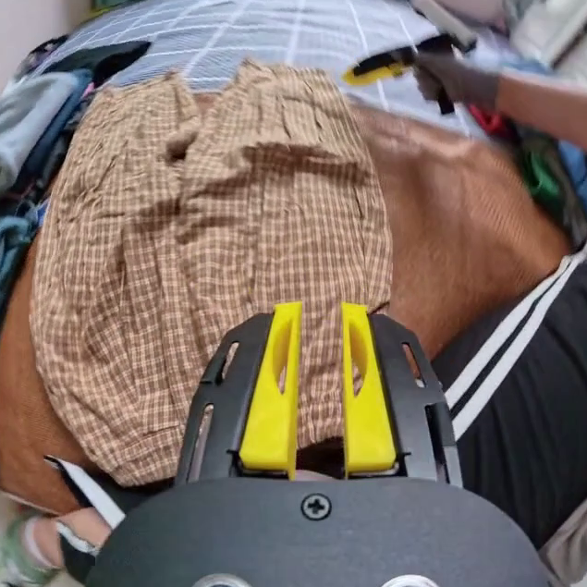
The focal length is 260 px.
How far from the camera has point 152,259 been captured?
0.21 m

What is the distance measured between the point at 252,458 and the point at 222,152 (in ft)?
0.84

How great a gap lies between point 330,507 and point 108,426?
0.708 feet

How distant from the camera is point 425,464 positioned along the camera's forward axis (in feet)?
0.17

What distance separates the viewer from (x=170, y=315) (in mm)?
195

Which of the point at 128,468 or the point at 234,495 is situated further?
the point at 128,468

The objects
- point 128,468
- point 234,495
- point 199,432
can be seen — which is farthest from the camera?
point 128,468

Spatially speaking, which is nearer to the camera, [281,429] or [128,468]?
[281,429]

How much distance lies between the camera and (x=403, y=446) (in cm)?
5.7

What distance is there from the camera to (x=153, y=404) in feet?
0.60

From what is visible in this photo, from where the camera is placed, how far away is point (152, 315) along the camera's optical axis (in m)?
0.20

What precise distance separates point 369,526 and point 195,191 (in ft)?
0.82

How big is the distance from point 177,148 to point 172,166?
0.097 ft

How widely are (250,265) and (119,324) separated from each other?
129mm

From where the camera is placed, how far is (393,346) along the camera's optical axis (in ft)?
0.29

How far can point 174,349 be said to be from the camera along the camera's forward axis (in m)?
0.19

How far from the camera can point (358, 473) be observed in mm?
57

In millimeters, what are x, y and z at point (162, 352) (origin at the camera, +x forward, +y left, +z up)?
(197, 109, -47)

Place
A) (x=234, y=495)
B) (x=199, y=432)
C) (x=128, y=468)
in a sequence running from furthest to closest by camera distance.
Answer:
(x=128, y=468)
(x=199, y=432)
(x=234, y=495)

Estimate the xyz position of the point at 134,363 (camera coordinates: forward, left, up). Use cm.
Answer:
(19.4, 13.6, -5.7)

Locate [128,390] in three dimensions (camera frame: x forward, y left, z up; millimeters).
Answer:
(186, 141, -79)

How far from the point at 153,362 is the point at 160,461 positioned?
80 mm

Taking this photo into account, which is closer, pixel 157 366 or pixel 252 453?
pixel 252 453
